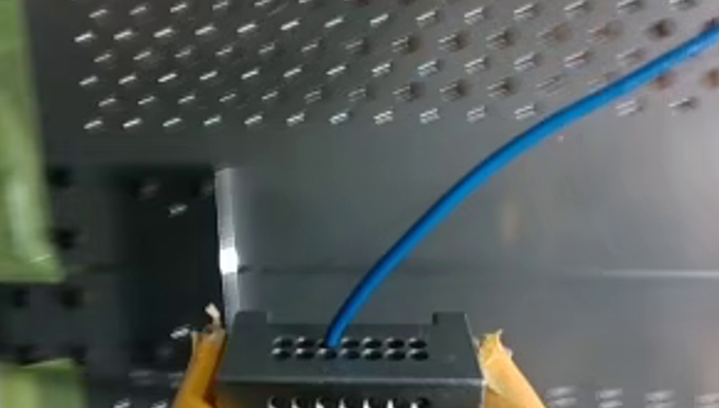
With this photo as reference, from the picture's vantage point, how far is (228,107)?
0.340 m

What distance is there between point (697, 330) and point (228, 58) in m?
0.233

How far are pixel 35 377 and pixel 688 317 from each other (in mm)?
310

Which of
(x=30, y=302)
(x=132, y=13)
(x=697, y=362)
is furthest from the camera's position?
(x=30, y=302)

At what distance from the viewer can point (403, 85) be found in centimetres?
32.5

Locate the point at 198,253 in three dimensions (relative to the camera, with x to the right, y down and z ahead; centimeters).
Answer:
(-7.5, 2.3, 34.6)

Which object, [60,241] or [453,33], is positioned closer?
[453,33]

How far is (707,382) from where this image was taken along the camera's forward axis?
0.312 m

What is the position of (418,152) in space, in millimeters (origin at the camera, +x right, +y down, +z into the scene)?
(26, -22, 326)

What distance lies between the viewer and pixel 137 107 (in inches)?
13.70

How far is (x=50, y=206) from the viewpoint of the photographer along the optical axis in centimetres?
36.0

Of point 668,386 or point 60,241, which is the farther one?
point 60,241

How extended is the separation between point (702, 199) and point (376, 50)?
0.147 meters

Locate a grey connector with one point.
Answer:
[349, 372]

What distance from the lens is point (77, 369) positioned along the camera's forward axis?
0.366 meters

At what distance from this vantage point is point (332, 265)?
338mm

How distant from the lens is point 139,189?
34.9 centimetres

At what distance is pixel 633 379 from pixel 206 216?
0.202 metres
